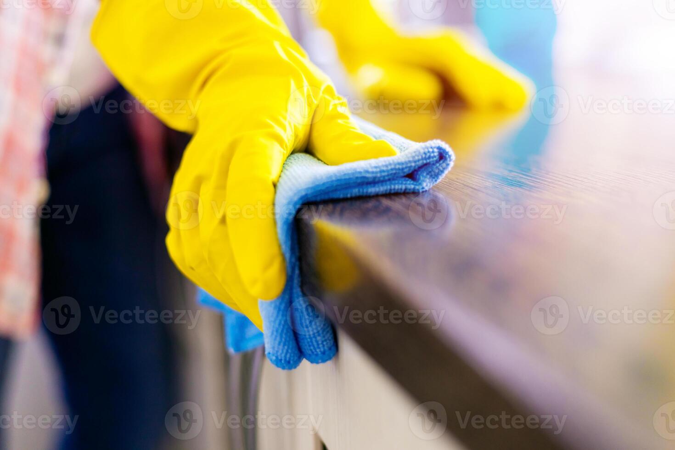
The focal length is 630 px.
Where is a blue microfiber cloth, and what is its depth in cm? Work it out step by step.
Location: (319, 187)
Opposite edges: (246, 349), (394, 134)
Size in the image = √((394 - 246)² + (349 - 134)²) = 261 px
Real size ≈ 13.5 cm
Distance = focal length × real size / size in the image = 630 × 13.5 / 261 = 32.6 cm
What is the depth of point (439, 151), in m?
0.335
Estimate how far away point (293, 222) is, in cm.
31.4
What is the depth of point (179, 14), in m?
0.447
